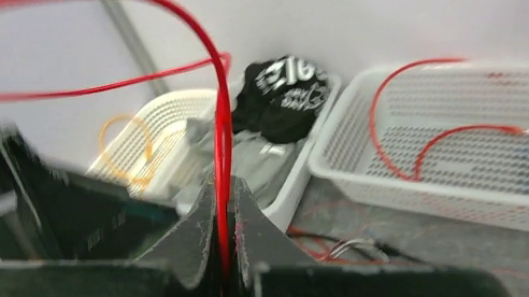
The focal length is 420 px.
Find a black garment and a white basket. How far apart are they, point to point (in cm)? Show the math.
Black garment: at (285, 92), depth ≈ 72.4 cm
White basket: at (484, 175), depth ≈ 60.4 cm
Offset in the image plane ≈ 30.4 cm
Depth offset = 72.4 − 60.4 = 12.0 cm
Total distance = √(offset in the image plane² + depth offset²) = √(30.4² + 12.0²) = 32.7 cm
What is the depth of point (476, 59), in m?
0.655
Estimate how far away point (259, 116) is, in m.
0.746
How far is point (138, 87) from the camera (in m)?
1.011
